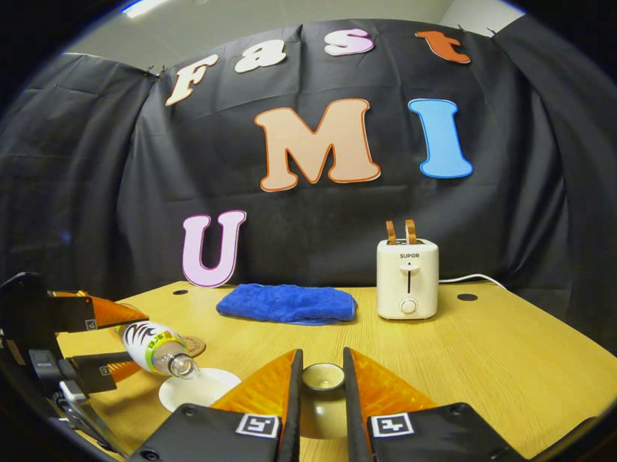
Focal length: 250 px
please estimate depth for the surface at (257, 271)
0.848 metres
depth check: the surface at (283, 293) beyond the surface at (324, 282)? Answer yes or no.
no
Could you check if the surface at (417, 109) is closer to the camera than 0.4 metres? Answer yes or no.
no
